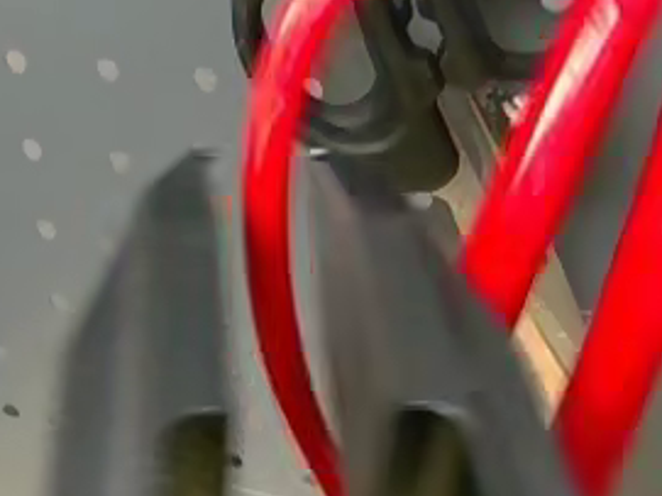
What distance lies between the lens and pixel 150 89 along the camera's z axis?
8.37 inches

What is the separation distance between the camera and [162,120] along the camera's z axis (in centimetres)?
21.6

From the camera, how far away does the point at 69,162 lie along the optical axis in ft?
0.75

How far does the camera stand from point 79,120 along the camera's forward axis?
221 millimetres

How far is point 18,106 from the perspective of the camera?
8.79 inches

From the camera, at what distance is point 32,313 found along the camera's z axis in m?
0.26

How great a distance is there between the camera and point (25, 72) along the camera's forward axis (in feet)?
0.71

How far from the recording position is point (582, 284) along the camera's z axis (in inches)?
8.59

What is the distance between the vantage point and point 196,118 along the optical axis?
21.4cm
